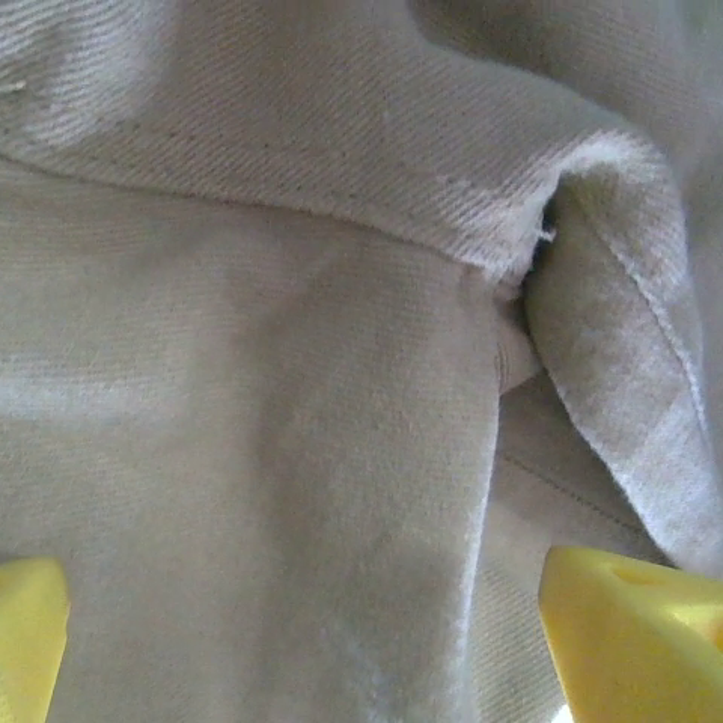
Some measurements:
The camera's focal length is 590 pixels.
the cloth at <253, 377> alignment move from the tool axis: left by 0 inches and up by 1 inch
